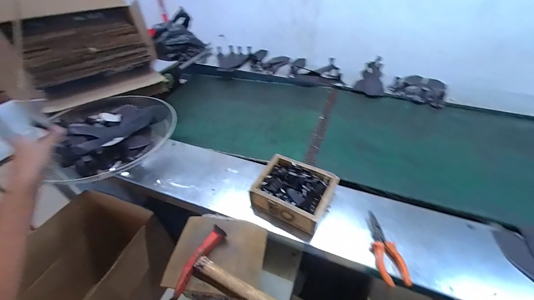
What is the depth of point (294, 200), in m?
0.55
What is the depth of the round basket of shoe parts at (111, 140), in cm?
79.6
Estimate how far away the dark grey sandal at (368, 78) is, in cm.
106.5
